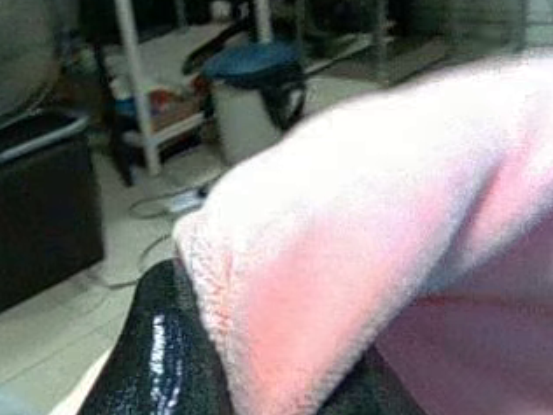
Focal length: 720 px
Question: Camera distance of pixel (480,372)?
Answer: Approx. 10.1 cm

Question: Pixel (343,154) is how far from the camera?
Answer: Approx. 8.0 cm

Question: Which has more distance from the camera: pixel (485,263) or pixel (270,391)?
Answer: Pixel (485,263)

